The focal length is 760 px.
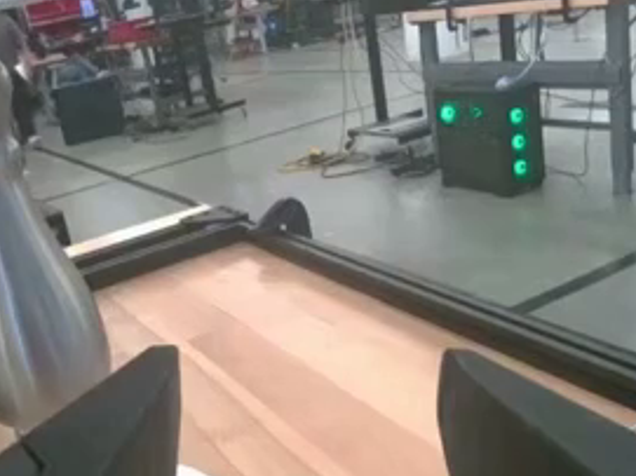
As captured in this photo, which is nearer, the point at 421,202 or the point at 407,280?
the point at 407,280

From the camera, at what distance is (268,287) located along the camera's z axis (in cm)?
68.6

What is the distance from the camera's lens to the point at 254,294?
2.206ft

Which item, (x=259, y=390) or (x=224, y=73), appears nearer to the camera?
(x=259, y=390)

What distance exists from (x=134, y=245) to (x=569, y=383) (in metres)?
0.503

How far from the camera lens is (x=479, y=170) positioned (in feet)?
11.805

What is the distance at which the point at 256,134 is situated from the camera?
4.814 m

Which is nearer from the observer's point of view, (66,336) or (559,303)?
(66,336)

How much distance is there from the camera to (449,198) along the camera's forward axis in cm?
353.8

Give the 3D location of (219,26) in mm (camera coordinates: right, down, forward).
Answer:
(-663, -1392, 5061)

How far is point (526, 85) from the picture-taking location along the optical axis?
135.99 inches

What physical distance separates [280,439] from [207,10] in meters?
4.947

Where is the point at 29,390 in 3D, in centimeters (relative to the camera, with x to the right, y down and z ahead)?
(-11.0, 5.8, 27.8)

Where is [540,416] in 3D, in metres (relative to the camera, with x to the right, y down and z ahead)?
(0.024, 0.020, 0.085)

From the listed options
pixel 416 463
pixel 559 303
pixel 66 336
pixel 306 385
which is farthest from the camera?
pixel 559 303

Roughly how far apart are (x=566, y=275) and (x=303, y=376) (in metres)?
2.194

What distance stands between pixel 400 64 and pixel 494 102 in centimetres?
151.6

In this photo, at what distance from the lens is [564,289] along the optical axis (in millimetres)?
2464

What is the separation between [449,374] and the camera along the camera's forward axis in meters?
0.105

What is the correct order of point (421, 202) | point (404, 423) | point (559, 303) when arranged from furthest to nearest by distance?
point (421, 202), point (559, 303), point (404, 423)

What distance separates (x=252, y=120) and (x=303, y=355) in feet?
14.816

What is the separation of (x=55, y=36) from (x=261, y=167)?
175.8 centimetres

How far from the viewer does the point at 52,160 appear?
471.0 centimetres
